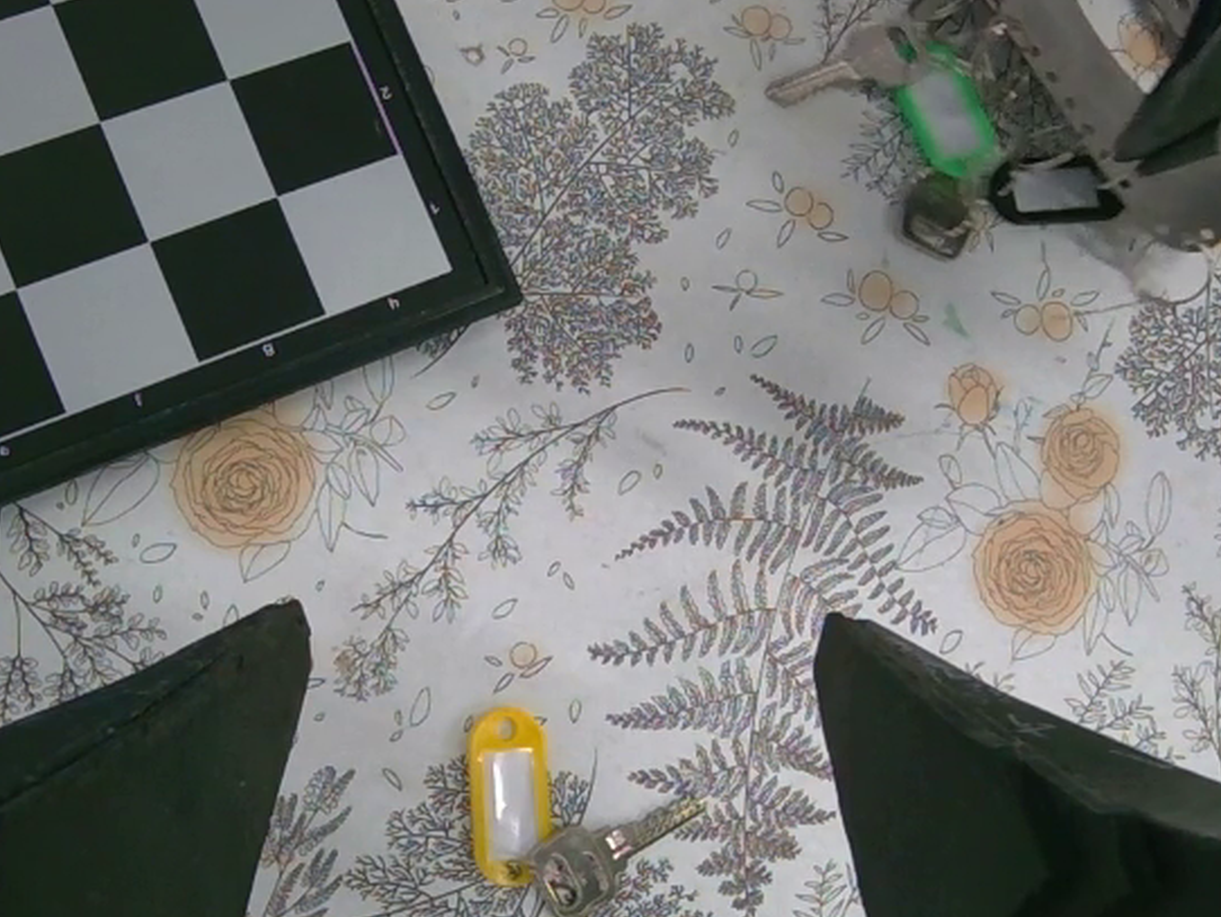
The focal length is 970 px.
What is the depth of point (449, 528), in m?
0.28
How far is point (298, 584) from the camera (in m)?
0.27
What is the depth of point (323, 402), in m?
0.28
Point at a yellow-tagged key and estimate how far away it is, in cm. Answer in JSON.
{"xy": [507, 773], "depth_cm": 26.7}
